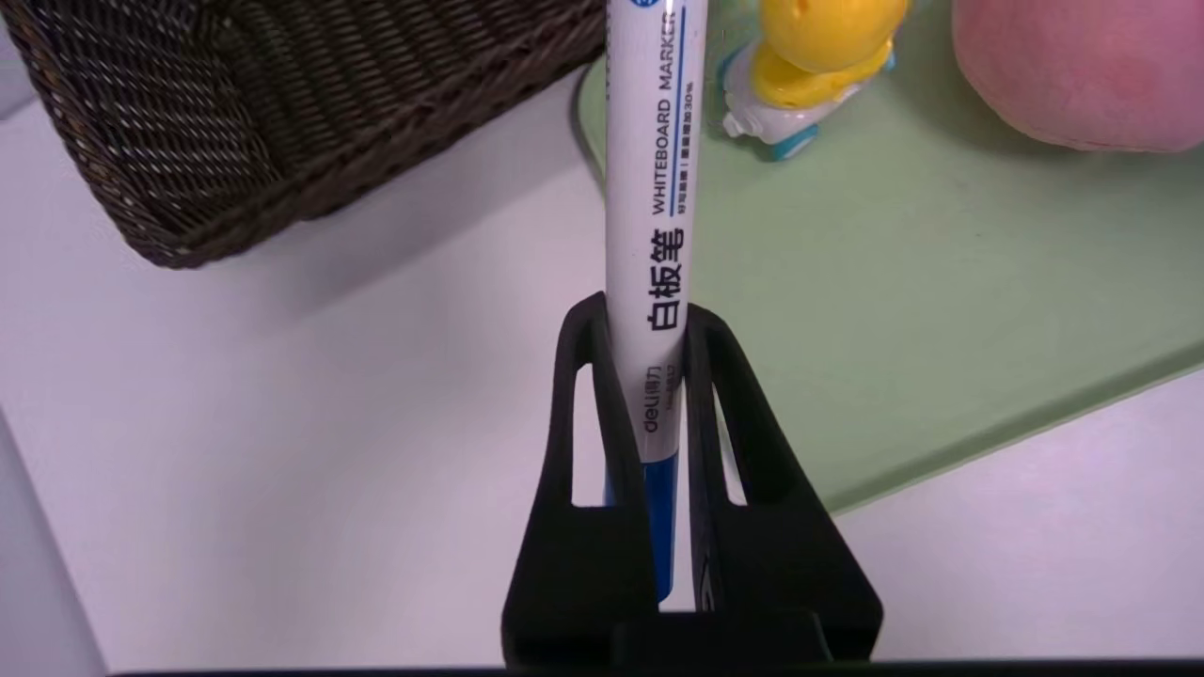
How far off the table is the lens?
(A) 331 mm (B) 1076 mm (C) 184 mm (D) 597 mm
(A) 331 mm
